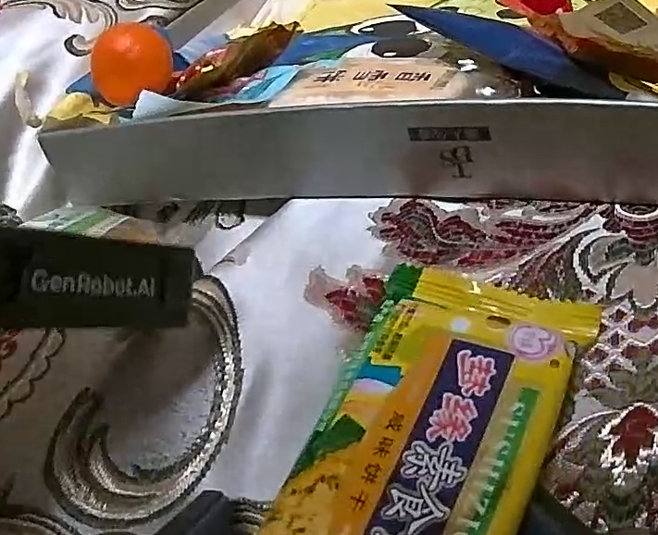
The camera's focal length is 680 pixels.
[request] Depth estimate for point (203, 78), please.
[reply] 27.2cm
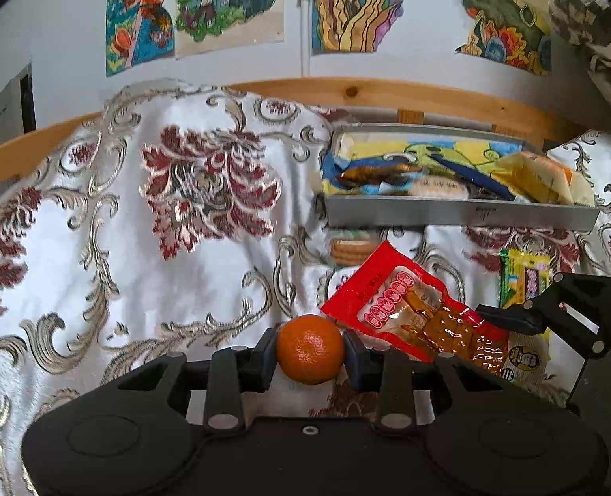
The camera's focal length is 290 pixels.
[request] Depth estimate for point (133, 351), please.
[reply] 18.7cm
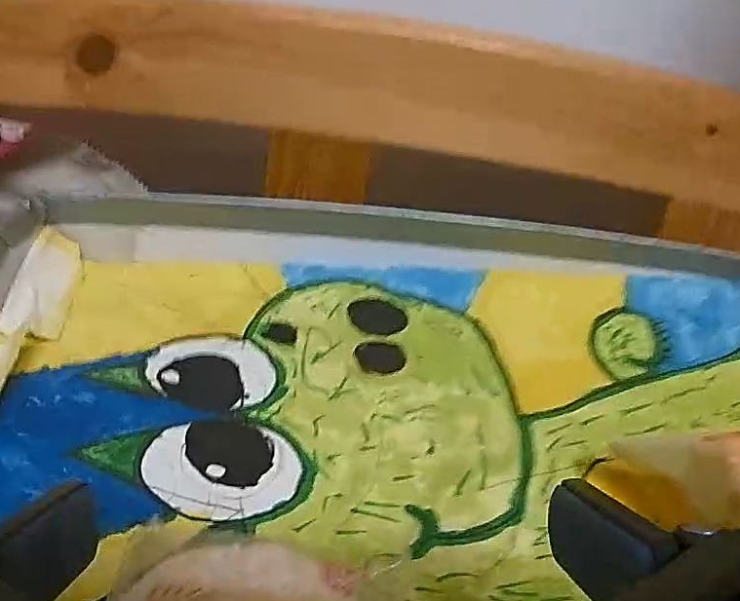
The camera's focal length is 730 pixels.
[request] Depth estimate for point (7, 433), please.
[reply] 23.8cm
